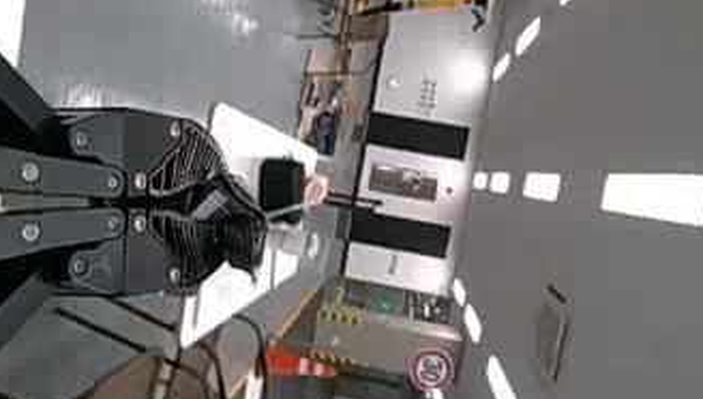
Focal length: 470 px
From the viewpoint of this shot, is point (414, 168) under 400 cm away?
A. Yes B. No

B

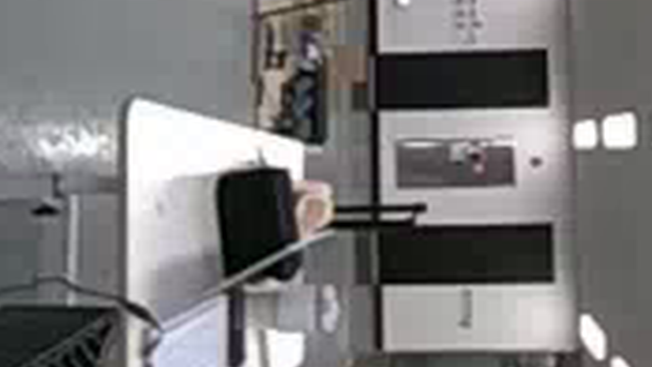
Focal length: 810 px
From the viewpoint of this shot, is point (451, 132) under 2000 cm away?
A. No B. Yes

B

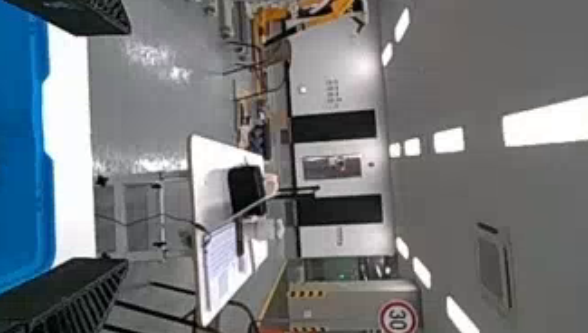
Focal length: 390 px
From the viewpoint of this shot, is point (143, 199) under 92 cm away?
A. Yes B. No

B

